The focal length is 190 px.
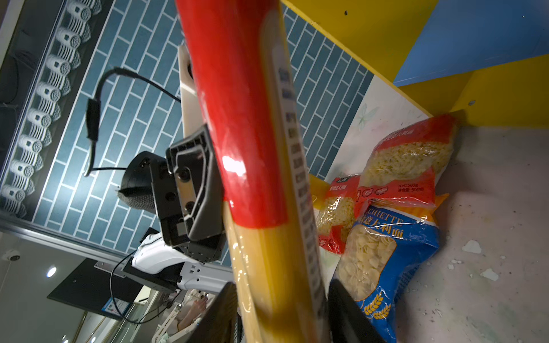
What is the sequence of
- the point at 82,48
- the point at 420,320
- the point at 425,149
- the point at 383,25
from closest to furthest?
the point at 420,320
the point at 383,25
the point at 425,149
the point at 82,48

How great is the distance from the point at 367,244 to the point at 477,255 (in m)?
0.146

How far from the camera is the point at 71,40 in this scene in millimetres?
557

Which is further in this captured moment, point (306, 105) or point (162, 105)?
point (306, 105)

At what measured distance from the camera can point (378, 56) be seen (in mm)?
320

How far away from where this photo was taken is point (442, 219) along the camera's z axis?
1.032 ft

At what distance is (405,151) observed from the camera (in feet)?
1.188

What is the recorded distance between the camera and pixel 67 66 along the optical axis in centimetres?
56.5

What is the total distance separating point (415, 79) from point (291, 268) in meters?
0.347

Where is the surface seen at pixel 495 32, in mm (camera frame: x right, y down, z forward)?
(234, -148, 209)

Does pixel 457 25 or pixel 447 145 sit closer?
pixel 457 25

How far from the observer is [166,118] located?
63.8 cm

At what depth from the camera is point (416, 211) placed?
12.06 inches

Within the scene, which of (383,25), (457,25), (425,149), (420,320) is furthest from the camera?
(425,149)

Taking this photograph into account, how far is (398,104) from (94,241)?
1038mm

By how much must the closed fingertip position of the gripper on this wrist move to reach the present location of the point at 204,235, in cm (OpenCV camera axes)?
(-4.6, -1.6, 2.9)

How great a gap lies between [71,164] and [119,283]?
16.90 inches

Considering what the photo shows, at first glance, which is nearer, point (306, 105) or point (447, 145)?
point (447, 145)

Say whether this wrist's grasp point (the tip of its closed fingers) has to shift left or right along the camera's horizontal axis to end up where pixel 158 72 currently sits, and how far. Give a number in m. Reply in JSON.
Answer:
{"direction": "left", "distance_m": 0.378}

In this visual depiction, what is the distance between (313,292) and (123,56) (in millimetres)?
803

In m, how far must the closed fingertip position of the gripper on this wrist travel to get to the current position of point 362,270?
0.320

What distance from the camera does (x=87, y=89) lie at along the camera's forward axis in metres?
0.583

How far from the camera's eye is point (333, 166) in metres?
0.704

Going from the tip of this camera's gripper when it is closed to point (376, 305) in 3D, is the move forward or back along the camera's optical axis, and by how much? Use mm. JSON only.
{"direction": "forward", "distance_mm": 196}

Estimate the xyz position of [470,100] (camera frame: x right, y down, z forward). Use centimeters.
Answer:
(33.5, -12.7, 33.7)

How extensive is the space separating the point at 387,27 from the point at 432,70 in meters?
0.104

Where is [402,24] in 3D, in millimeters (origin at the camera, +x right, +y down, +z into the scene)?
(200, -233, 312)
